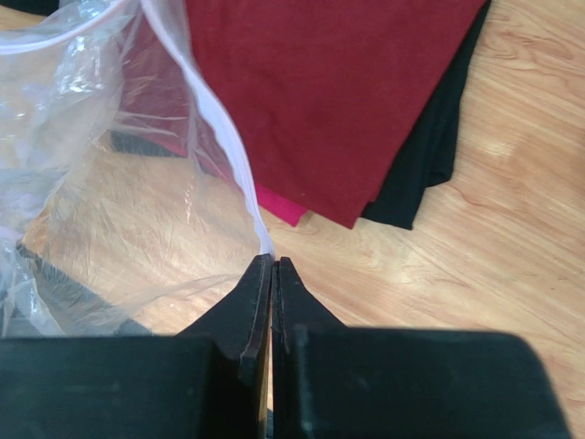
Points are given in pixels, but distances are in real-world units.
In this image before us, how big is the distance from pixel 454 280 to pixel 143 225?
0.902 feet

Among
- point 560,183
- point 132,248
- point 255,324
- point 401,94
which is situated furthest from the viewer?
point 132,248

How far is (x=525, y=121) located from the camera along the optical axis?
312 millimetres

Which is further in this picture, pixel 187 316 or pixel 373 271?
pixel 187 316

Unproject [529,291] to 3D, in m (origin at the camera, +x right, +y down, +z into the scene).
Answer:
(0.187, 0.057, 0.319)

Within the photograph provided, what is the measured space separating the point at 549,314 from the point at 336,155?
0.209 m

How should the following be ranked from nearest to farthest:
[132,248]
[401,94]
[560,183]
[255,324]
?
[255,324], [401,94], [560,183], [132,248]

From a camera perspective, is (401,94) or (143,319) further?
(143,319)

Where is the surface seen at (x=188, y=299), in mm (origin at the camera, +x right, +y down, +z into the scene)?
(-98, 75, 363)

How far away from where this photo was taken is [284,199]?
12.69 inches

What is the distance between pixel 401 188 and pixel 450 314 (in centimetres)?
11.3

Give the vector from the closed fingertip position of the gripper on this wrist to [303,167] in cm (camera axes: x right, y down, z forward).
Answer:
(1.7, -5.6, 15.3)

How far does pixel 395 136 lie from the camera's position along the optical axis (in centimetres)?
29.3

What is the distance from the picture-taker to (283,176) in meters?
0.306

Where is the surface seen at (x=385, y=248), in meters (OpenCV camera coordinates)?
(0.077, 0.024, 0.335)

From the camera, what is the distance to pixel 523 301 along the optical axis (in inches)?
12.59

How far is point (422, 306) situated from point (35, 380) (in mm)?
333

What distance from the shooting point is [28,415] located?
2.9 centimetres

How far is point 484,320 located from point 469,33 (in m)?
0.222

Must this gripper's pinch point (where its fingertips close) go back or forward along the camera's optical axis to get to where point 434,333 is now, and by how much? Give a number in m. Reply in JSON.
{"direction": "back", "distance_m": 0.114}

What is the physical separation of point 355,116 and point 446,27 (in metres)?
0.087

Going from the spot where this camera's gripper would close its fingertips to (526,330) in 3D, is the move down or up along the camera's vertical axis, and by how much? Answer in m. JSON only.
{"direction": "down", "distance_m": 0.071}

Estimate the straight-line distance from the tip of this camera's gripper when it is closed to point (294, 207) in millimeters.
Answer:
177

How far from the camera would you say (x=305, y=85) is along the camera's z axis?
29.6 cm

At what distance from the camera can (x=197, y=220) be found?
348mm

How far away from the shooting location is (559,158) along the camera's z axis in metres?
0.310

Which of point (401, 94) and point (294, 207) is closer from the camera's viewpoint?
point (401, 94)
